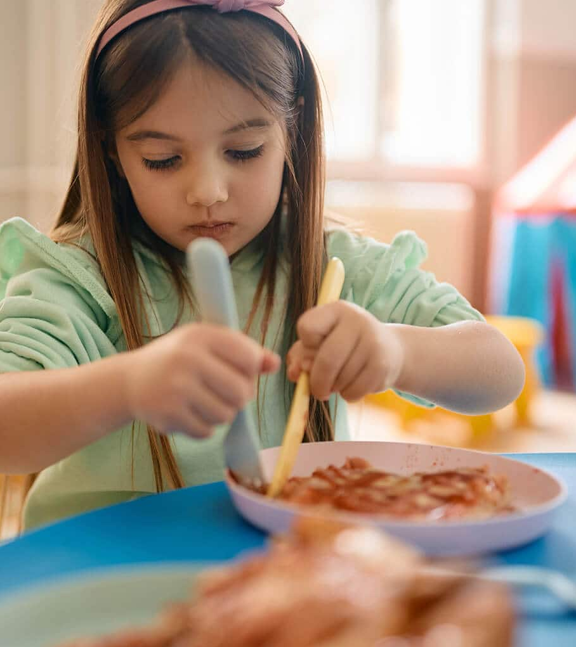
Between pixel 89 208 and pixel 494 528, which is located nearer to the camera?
pixel 494 528

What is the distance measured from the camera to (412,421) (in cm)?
267

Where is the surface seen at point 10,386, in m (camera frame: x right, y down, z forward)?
(-0.21, 0.05, 0.67)

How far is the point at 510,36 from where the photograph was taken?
4.21 metres

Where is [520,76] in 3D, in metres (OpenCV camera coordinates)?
(1.12, -1.19, 4.28)

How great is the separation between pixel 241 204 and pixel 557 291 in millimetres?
2764

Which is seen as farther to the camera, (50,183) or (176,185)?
(50,183)

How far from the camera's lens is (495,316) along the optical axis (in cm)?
358

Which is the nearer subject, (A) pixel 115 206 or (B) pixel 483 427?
(A) pixel 115 206

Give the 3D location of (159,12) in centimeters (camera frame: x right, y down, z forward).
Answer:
(-12, -30, 86)

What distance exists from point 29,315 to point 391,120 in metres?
3.50

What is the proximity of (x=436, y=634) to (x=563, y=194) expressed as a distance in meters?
3.42

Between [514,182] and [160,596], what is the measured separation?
372 centimetres

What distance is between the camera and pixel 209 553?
0.48 metres

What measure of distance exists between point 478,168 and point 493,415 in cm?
184

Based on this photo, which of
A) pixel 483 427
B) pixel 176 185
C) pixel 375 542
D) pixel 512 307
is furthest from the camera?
pixel 512 307

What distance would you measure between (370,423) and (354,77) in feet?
5.94

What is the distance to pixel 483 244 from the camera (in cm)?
437

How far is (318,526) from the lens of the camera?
0.35 meters

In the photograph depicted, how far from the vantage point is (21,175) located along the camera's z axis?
2.92 metres

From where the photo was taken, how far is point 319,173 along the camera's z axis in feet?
3.29

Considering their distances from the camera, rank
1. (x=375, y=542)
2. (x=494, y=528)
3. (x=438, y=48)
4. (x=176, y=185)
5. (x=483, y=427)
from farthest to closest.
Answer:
(x=438, y=48) → (x=483, y=427) → (x=176, y=185) → (x=494, y=528) → (x=375, y=542)

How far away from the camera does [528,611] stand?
0.40m
